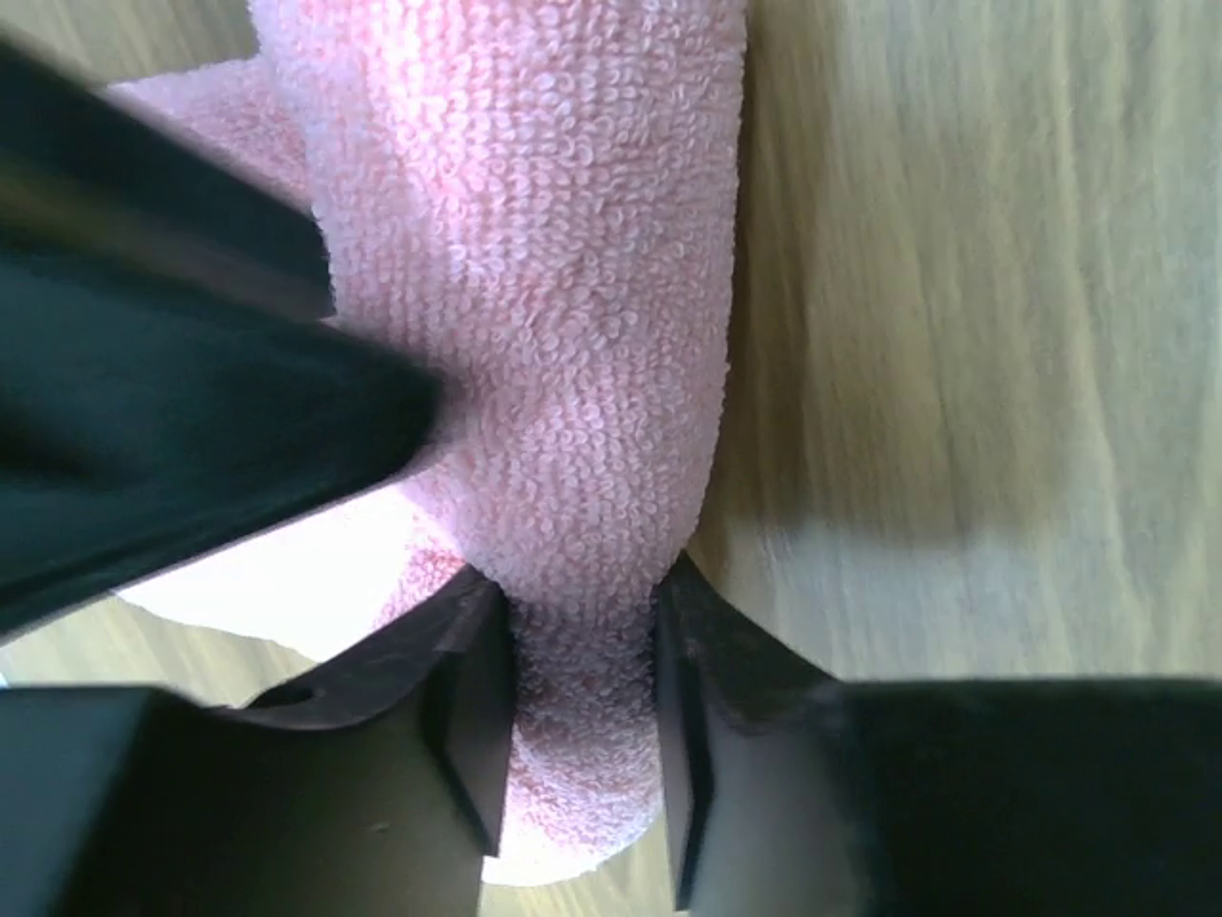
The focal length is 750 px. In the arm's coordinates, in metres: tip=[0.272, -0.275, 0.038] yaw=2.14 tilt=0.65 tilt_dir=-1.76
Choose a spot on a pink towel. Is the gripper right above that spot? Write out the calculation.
Pink towel: at (510, 167)
Spot straight below the gripper: (637, 504)
Error right in the image ≈ 0.004 m
Error up in the image ≈ 0.072 m
Image right, in the arm's axes = (cos(yaw), sin(yaw)) = (cos(2.14), sin(2.14)) = (-0.539, 0.842)
Image up, in the arm's axes = (-sin(yaw), cos(yaw)) = (-0.842, -0.539)
Move = error right · image right + error up · image up = 0.004 · (-0.539, 0.842) + 0.072 · (-0.842, -0.539) = (-0.063, -0.035) m
Goal = tip + move = (0.272, -0.275) + (-0.063, -0.035) = (0.209, -0.310) m
Distance to move = √((-0.063)² + (-0.035)²) = 0.072 m
Lined up (within 0.02 m)? 0.072 ≥ 0.02, so no
